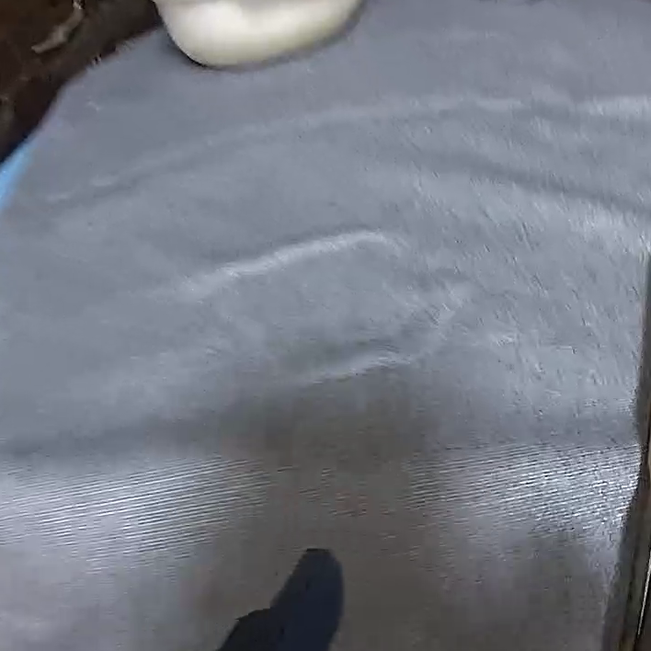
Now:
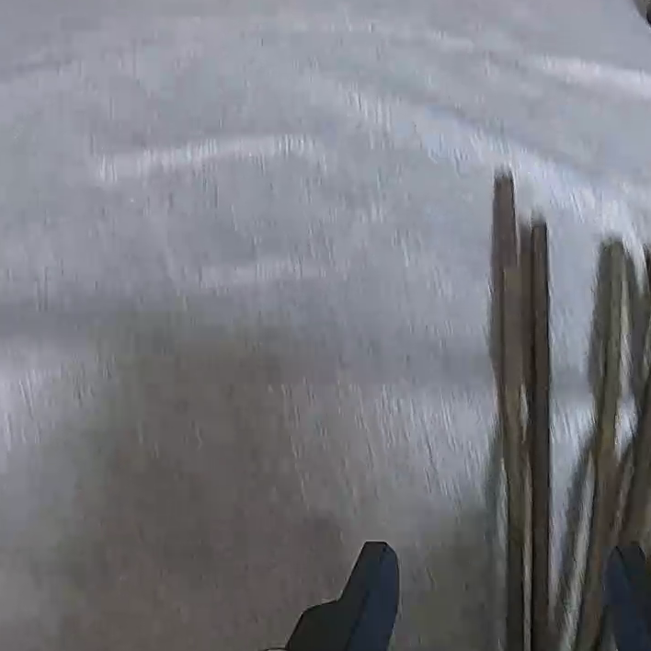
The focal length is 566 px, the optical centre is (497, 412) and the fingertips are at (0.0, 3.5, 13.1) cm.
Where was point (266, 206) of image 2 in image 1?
[351, 301]
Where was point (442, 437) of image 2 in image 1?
[543, 500]
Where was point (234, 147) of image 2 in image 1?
[310, 248]
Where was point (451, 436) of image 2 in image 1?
[550, 498]
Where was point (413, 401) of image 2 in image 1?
[515, 471]
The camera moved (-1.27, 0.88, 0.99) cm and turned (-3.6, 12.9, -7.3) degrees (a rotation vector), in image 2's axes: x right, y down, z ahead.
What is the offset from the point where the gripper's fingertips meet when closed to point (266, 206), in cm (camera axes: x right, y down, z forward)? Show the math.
Same point in image 1: (351, 301)
Lens distortion: too large to triangulate
Depth ≈ 18.4 cm
Right of the camera ≈ -8.4 cm
Down from the camera ≈ -7.5 cm
From the fingertips = (right, down, depth) - fingertips = (-8.4, -7.5, 18.4) - (0.0, 3.5, 13.1) = (-8.4, -11.0, 5.3) cm
Between the fingers? no
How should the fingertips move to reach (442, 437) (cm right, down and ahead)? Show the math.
Same point in image 1: (543, 500)
Lens distortion: small
Corrected for the turn = (543, 500) rotated by (3.6, -12.9, 7.3) degrees = (406, 461)
Parallax in x = 406 - 442 = -36 px
Pixels from centre = 406 - 497 = -91 px
Depth = (focal length * move right - pixels from centre * move ahead) / parallax = (566 * (-1.27) - (-91) * 0.99) / (-36) = (-718.82 - (-90.09)) / (-36) = -628.73 / (-36) = 17.5 cm
Right of the camera = (x - centre x) * depth / focal length = (442 - 497) * 17.5 / 566 = -1.7 cm
Down from the camera = (y - centre y) * depth / focal length = (437 - 412) * 17.5 / 566 = 0.8 cm
From the fingertips = (right, down, depth) - fingertips = (-1.7, 0.8, 17.5) - (0.0, 3.5, 13.1) = (-1.7, -2.7, 4.4) cm
Between the fingers? no
